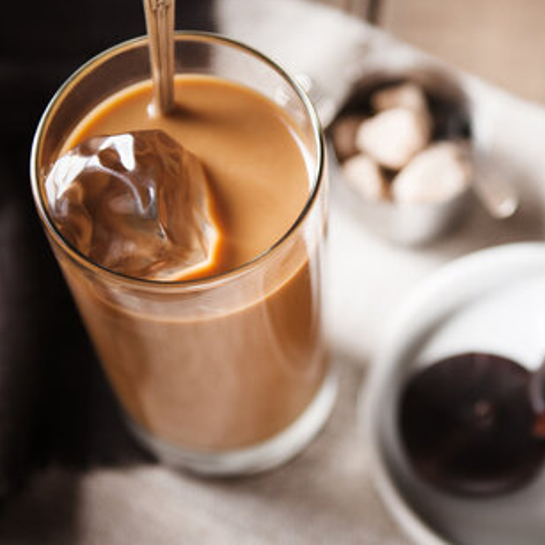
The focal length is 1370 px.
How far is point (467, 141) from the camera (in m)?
0.474
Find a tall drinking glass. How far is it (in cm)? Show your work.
Location: (212, 327)
Edges: (144, 39), (244, 469)
Size in pixels = √((244 − 144)² + (469 − 39)²) = 441 px
True size ≈ 11.9 cm
Depth = focal length × true size / size in pixels = 1370 × 11.9 / 441 = 37.0 cm
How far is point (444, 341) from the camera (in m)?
0.456
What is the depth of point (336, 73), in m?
0.499
